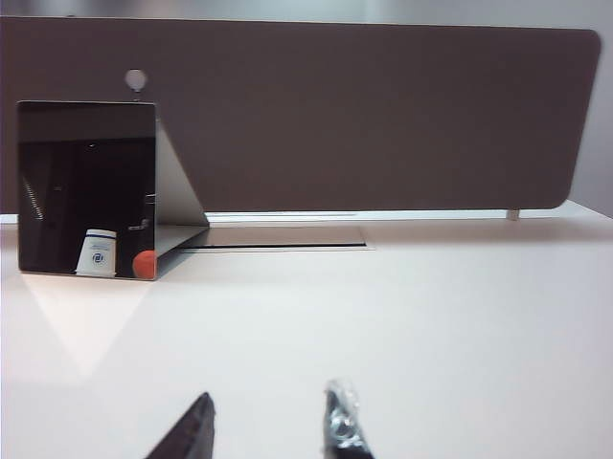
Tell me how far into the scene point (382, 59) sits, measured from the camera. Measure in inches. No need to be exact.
It's roughly 29 inches from the lens.
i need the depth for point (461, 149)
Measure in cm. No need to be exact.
That's 79 centimeters.
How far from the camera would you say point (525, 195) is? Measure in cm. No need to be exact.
Somewhere near 84 centimeters.
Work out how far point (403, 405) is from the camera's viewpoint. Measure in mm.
It's roughly 368 millimeters from the lens.
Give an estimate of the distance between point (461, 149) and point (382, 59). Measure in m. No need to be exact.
roughly 0.22 meters
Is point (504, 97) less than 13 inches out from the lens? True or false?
false
